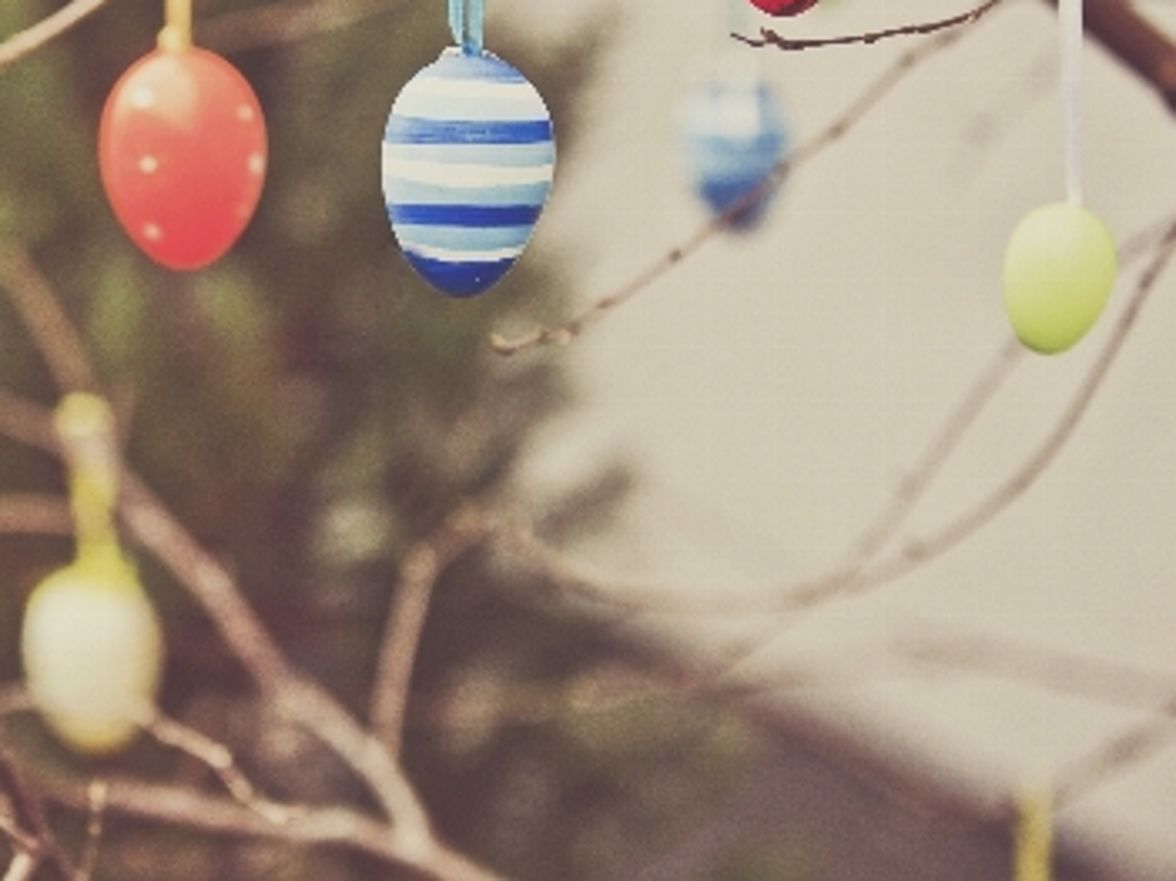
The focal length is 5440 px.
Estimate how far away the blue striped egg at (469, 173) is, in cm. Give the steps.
Edges: (464, 48), (464, 297)
Physical span ≈ 5.8 cm
Span in pixels = 297 - 48 = 249 px
Distance = focal length · physical span / span in pixels = 5440 · 5.8 / 249 = 126.7 cm
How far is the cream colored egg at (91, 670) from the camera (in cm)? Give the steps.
Edges: (88, 566), (88, 755)
Physical span ≈ 6.1 cm
Span in pixels = 755 - 566 = 189 px
Distance = focal length · physical span / span in pixels = 5440 · 6.1 / 189 = 175.6 cm
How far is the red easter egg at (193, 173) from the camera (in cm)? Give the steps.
Edges: (189, 46), (187, 272)
Physical span ≈ 5.7 cm
Span in pixels = √((189 - 187)² + (272 - 46)²) = 226 px
Distance = focal length · physical span / span in pixels = 5440 · 5.7 / 226 = 137.2 cm
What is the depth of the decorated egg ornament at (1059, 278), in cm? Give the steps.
Edges: (1057, 202), (1057, 355)
Physical span ≈ 3.7 cm
Span in pixels = 355 - 202 = 153 px
Distance = focal length · physical span / span in pixels = 5440 · 3.7 / 153 = 131.6 cm
